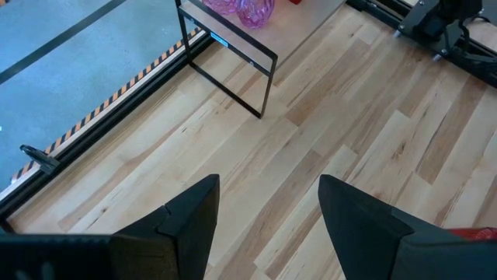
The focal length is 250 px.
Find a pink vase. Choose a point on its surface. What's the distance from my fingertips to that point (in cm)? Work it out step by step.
Where the fingertips would meet: pixel (273, 186), depth ≈ 11.0 cm
Pink vase: pixel (254, 12), depth ≈ 37.8 cm
Ahead = object depth - fingertip depth = 37.8 - 11.0 = 26.8 cm
Right of the fingertips ≈ -0.4 cm
Down from the fingertips ≈ -21.5 cm
Distance = √(ahead² + right² + down²) = √(26.8² + (-0.4)² + (-21.5)²) = 34.4 cm
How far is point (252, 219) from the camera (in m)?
0.441
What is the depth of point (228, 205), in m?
0.448
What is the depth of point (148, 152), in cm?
47.5
